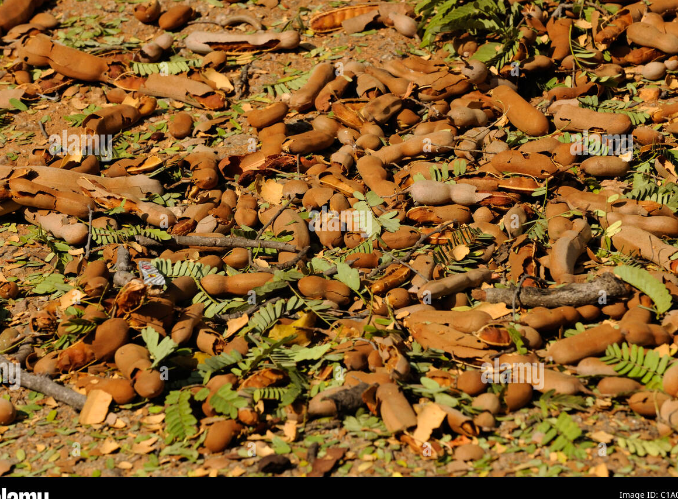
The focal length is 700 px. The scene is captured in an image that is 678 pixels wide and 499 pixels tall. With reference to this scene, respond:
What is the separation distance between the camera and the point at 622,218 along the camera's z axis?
13.7 ft

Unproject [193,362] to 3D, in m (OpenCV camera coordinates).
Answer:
(-0.74, 0.57, 3.54)

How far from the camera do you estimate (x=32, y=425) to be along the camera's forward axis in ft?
11.0

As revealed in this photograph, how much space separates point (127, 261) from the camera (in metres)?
4.09

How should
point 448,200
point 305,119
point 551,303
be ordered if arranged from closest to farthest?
1. point 551,303
2. point 448,200
3. point 305,119

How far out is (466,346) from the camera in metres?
3.43

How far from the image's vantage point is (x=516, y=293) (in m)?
3.70

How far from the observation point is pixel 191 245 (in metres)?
4.31

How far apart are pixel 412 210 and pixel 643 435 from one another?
190 cm

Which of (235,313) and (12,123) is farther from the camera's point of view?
(12,123)

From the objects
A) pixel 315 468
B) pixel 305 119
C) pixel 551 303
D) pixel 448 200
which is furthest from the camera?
pixel 305 119

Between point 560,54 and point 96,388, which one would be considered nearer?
point 96,388

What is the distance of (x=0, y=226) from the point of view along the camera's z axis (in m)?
4.76

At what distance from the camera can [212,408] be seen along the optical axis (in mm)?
3208

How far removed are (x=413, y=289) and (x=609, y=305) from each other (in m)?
1.03

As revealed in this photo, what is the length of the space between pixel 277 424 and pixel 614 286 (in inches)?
74.5

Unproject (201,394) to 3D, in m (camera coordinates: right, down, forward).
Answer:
(-0.64, 0.68, 3.26)

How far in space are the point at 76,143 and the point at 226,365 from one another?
258cm

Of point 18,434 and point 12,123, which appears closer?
point 18,434

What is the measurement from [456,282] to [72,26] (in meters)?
4.67

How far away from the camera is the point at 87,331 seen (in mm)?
3588

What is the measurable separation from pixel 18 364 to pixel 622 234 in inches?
134

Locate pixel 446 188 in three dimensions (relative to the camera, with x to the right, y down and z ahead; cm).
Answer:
(68, -39, 439)
